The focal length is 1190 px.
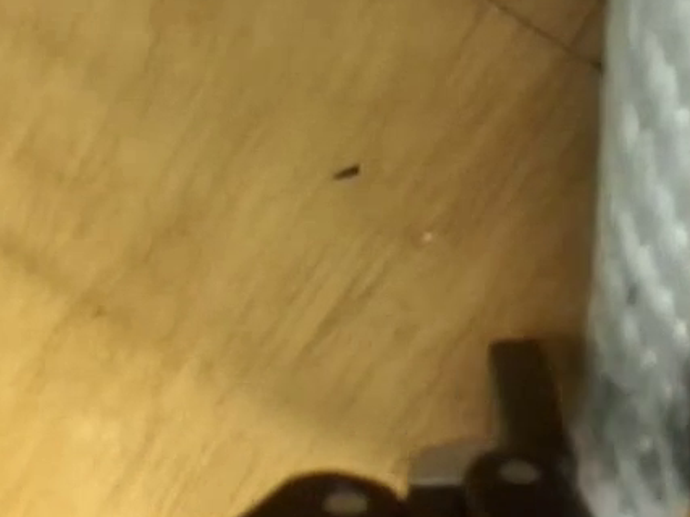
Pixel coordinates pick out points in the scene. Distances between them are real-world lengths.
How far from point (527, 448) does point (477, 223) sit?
45 mm

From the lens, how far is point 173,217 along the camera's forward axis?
0.179 meters

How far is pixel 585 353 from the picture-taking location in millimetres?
162

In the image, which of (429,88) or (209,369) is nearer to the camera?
(429,88)

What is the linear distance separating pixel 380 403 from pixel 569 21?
64mm

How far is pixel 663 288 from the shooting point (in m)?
0.150

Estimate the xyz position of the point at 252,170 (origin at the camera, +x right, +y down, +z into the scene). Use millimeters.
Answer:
(-13, -13, 174)

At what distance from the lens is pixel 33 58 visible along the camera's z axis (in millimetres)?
176

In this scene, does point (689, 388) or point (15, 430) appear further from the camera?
point (15, 430)

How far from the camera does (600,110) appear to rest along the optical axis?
0.159 metres

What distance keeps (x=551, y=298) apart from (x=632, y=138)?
1.25 inches

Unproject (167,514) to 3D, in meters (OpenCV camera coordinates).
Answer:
(-0.029, 0.043, 0.198)

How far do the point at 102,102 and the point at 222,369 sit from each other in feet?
0.145

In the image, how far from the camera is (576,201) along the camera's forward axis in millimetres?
164

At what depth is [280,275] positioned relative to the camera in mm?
179

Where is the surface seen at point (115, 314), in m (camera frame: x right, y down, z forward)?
(-0.036, 0.009, 0.188)

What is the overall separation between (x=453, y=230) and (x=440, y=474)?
3.7 centimetres

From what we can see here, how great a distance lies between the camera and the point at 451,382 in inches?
7.00

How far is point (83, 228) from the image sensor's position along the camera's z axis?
7.24 inches

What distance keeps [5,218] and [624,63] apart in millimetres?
98

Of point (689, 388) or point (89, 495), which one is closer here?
point (689, 388)
